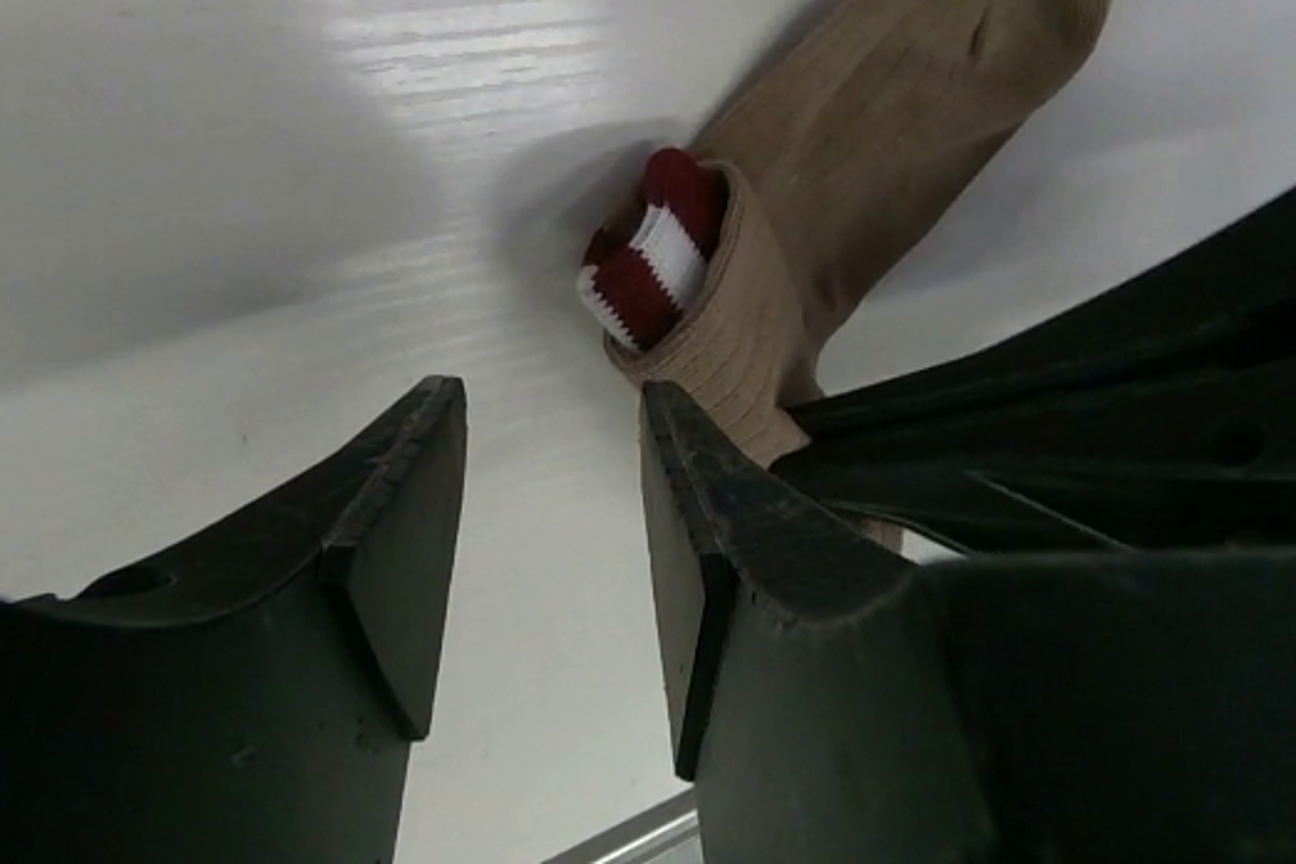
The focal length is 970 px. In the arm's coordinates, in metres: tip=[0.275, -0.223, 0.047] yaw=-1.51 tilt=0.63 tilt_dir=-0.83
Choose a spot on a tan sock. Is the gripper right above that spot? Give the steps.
Tan sock: pixel (855, 140)
Going straight down, the gripper lands at: (453, 289)
Gap right in the image ≈ 0.090 m
Gap up in the image ≈ 0.014 m
Image right, in the arm's axes = (cos(yaw), sin(yaw)) = (cos(-1.51), sin(-1.51)) = (0.061, -0.998)
Image up, in the arm's axes = (-sin(yaw), cos(yaw)) = (0.998, 0.061)
Move = gap right × image right + gap up × image up = 0.090 × (0.061, -0.998) + 0.014 × (0.998, 0.061) = (0.019, -0.089) m
Goal = tip + move = (0.275, -0.223) + (0.019, -0.089) = (0.294, -0.312) m
Distance to move = √(0.019² + (-0.089)²) = 0.091 m
Lined up (within 0.02 m)? 0.091 ≥ 0.02, so no
